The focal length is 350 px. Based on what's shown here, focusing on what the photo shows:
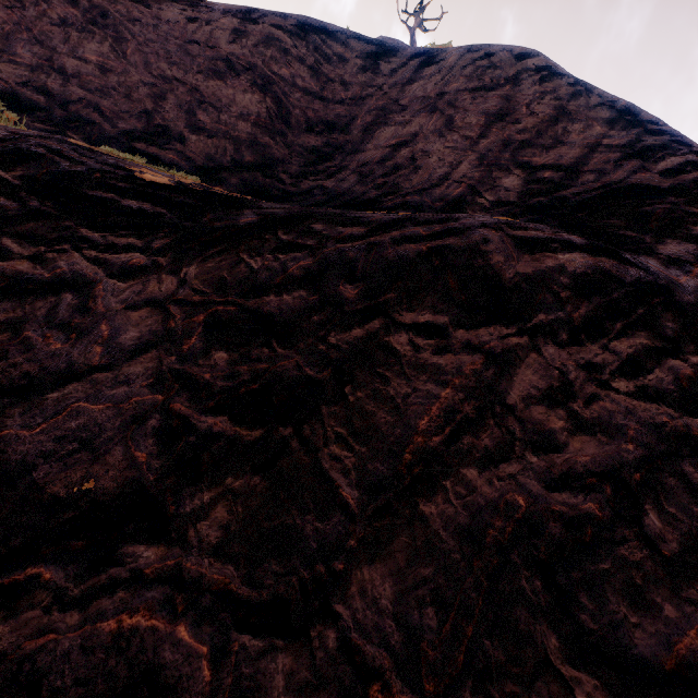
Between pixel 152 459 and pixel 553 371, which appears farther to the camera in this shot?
pixel 553 371

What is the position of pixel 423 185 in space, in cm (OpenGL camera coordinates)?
(128, 279, -597)

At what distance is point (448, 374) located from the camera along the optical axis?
7.89 feet

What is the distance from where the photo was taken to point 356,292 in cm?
290

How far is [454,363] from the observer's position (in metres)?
2.46

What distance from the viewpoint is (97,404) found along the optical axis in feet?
6.91

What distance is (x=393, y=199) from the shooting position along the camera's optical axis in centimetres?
592

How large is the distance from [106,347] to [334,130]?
774 centimetres

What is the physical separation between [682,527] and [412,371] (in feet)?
5.24

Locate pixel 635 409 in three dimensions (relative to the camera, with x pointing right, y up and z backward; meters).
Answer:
(1.80, -0.38, -2.19)

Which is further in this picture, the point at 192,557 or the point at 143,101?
the point at 143,101

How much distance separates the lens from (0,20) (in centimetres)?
655

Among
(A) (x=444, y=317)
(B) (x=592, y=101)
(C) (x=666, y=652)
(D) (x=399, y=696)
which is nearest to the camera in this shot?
(D) (x=399, y=696)

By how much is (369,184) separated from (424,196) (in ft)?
4.54

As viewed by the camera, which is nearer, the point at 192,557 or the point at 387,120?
the point at 192,557

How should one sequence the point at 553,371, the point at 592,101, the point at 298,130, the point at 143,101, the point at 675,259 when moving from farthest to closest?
the point at 298,130
the point at 143,101
the point at 592,101
the point at 675,259
the point at 553,371

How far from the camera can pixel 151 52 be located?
7.48m

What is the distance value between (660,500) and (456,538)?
1.13 m

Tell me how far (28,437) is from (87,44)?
918 cm

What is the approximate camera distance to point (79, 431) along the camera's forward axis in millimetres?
1975

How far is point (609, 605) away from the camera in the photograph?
156 cm

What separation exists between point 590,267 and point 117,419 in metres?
3.59

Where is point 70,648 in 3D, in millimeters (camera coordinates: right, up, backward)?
(-1098, -1179, -1375)
